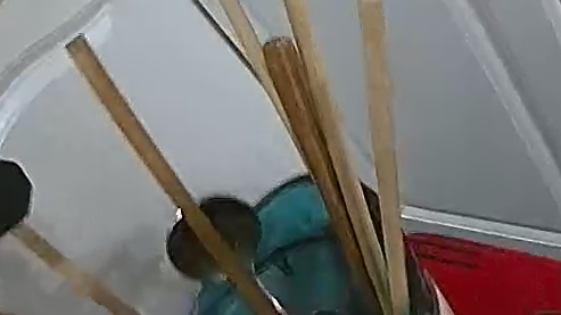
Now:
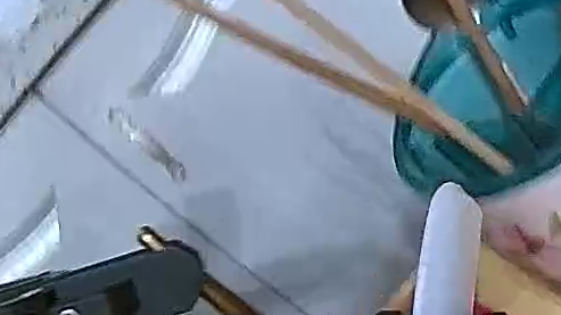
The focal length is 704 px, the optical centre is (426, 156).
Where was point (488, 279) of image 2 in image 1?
out of view
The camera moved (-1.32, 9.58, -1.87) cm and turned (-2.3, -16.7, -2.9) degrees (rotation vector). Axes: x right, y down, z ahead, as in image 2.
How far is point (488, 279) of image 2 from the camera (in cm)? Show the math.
Match in image 1: out of view, so can't triangulate
Estimated depth ≈ 38.5 cm
